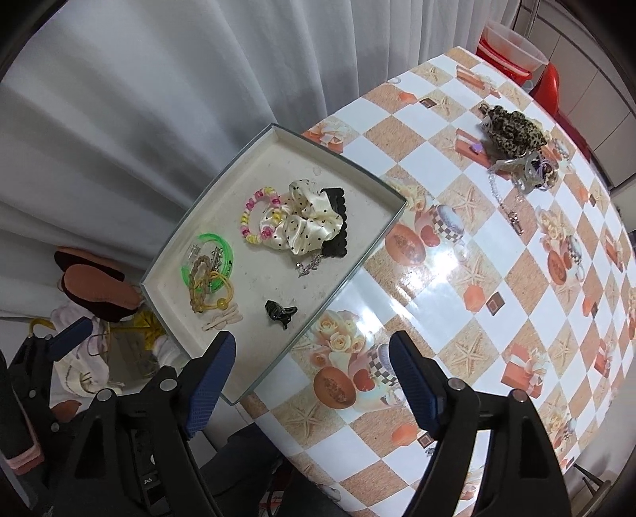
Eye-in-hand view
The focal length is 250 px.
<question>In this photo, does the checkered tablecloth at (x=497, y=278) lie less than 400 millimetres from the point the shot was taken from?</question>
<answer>Yes.</answer>
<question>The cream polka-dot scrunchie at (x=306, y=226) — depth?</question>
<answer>22.9 centimetres.</answer>
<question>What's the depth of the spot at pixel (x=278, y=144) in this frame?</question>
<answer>31.7 centimetres.</answer>
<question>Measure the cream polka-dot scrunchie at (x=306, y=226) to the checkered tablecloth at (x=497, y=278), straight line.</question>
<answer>23.6 centimetres.</answer>
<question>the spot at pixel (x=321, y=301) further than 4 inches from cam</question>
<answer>Yes.</answer>
